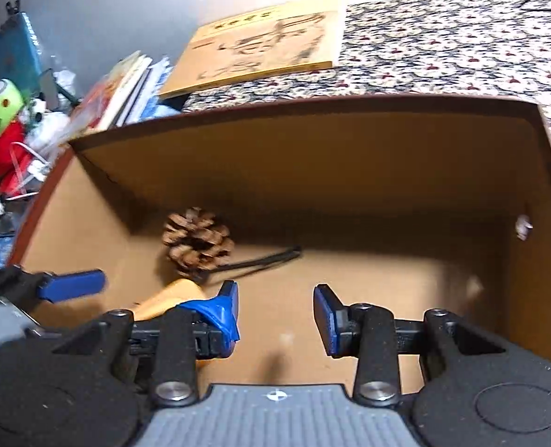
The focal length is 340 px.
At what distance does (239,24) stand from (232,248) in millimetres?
372

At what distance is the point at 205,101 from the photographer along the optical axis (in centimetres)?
40.1

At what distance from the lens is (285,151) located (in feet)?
0.665

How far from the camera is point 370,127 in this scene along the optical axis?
0.169 metres

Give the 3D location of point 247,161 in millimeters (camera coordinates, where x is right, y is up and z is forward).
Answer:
(-18, 40, 219)

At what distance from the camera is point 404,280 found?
0.210 m

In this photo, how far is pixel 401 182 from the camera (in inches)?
7.96

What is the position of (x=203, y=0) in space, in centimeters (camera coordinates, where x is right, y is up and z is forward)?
(-11.6, 35.4, 46.4)

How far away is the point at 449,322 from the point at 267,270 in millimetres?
175

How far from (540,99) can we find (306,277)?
0.870ft

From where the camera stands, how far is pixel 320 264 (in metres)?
0.236

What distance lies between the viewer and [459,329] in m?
0.078

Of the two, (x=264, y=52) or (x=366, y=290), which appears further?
(x=264, y=52)

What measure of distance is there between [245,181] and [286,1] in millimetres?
365

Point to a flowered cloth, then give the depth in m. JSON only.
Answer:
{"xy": [487, 40], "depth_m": 0.294}

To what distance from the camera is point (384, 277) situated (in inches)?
8.51

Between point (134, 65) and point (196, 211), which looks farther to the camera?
point (134, 65)

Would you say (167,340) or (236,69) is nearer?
(167,340)
